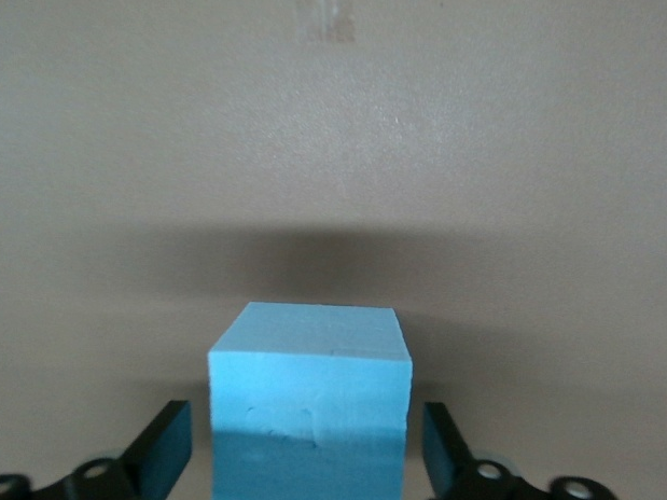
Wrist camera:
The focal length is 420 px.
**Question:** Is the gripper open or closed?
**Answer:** Open

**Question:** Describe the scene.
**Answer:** A light blue block sits between two black gripper fingers at the bottom of the view. The surface behind it is plain and greyish-beige, with soft dark shadows and a small scuffed or taped-looking patch near the top.

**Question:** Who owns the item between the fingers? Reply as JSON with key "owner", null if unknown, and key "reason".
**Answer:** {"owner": null, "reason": "The photo doesn't show who owns it."}

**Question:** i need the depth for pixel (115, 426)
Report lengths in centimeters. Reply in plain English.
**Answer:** 18.0 centimetres from the camera.

